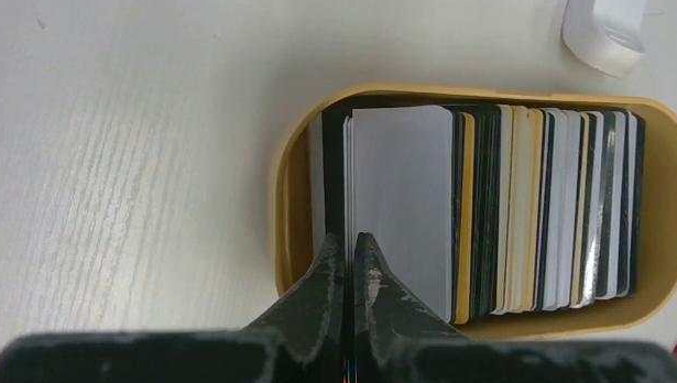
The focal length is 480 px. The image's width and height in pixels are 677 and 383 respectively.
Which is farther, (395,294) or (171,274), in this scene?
(171,274)

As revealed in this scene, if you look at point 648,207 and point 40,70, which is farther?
point 648,207

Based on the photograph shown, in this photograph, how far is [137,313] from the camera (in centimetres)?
19.5

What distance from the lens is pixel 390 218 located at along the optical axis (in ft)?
0.584

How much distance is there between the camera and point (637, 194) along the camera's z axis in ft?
0.685

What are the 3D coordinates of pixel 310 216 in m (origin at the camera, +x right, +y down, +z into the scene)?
(-0.011, 0.010, 0.192)

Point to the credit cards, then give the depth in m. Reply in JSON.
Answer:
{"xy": [544, 211], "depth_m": 0.194}

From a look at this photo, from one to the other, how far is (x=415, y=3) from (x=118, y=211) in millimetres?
152

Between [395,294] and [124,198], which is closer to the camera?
[395,294]

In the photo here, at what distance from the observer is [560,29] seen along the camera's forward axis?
22.7 centimetres

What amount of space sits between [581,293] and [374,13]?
0.152 metres

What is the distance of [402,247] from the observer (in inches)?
7.06

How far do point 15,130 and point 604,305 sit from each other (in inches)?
10.06

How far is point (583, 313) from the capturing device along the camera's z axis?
21.1 cm

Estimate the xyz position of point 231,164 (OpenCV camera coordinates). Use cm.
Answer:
(-4.4, -1.1, 19.7)

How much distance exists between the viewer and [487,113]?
18.2 centimetres

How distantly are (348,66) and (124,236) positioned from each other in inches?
4.51

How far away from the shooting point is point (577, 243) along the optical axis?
20.1 cm
